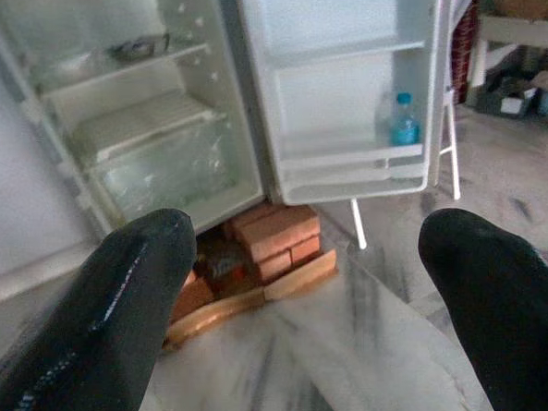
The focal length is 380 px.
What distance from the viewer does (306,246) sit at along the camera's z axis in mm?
1008

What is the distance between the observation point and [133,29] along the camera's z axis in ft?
3.19

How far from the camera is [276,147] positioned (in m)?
0.82

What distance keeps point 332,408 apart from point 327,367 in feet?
0.29

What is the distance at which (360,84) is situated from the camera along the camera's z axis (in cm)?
80.4

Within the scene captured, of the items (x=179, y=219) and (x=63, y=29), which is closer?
(x=179, y=219)

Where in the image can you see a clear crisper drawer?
[161,174]

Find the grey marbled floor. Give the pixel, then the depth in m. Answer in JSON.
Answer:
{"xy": [354, 349], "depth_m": 0.884}

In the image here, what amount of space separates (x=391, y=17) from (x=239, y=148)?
0.47 m

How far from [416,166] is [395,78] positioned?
0.20 meters

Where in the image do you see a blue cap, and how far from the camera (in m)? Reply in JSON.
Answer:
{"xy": [404, 98], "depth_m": 0.780}

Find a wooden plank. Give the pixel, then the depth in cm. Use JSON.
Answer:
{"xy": [252, 299], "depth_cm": 98.7}

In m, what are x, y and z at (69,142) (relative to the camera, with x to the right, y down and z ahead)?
(-0.461, -0.142, 0.856)

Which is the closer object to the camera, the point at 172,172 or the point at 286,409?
the point at 286,409

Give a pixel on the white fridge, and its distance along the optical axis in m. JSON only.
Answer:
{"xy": [168, 119], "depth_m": 0.922}

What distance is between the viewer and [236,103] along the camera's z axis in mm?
877

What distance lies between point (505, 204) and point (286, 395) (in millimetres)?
882

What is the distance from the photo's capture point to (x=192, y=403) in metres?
0.85

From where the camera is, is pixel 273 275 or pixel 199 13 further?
pixel 273 275

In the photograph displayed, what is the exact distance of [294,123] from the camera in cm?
86.4

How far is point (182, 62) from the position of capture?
1.03 m

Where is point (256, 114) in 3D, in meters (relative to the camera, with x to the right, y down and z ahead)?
(-0.039, -0.202, 0.838)
